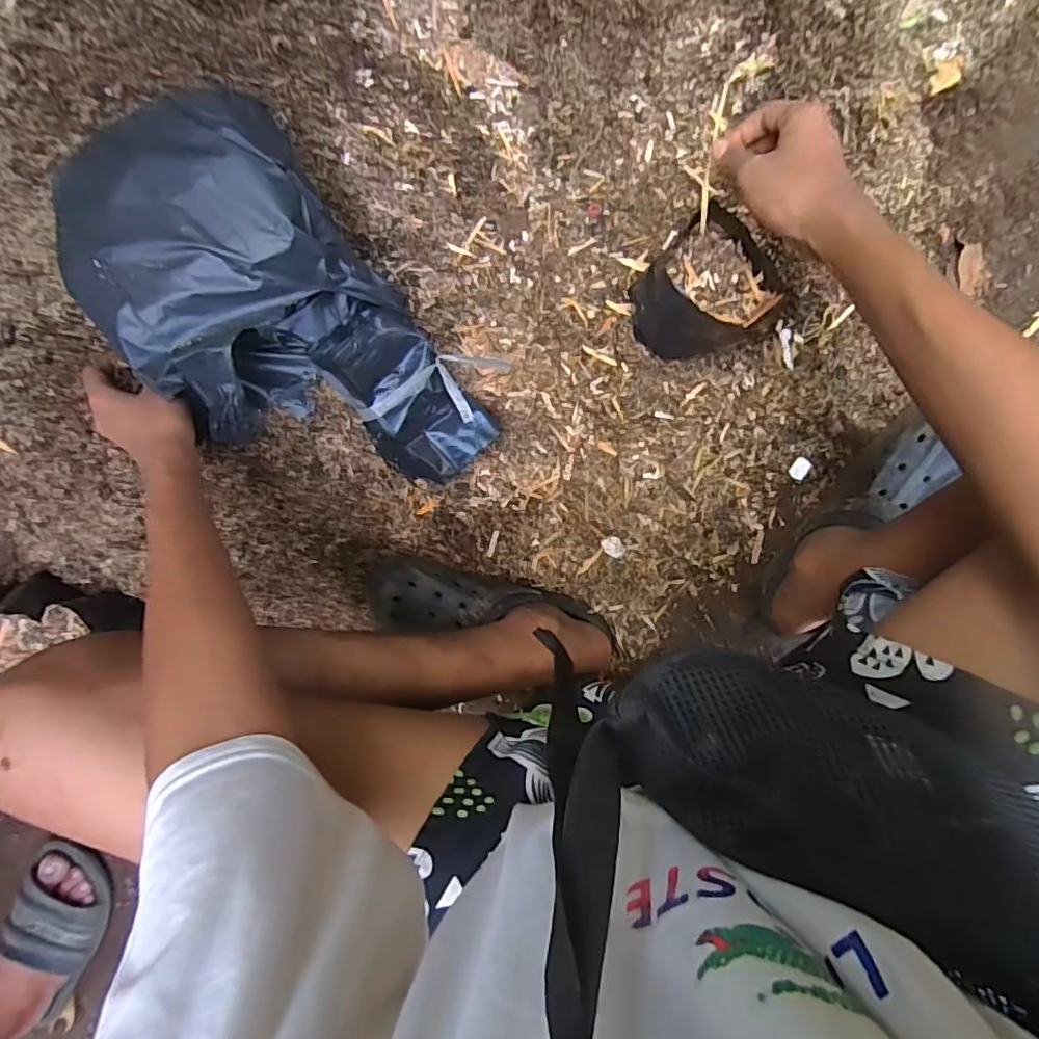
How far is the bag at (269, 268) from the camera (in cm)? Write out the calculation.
Opposite edges: (157, 98), (438, 483)
Physical size: about 39.7 cm
Size in the image = sqrt((438 - 157)^2 + (483 - 98)^2) = 477 px
Focal length: about 580 px
Depth = focal length * physical size / size in the image = 580 * 39.7 / 477 = 48.3 cm
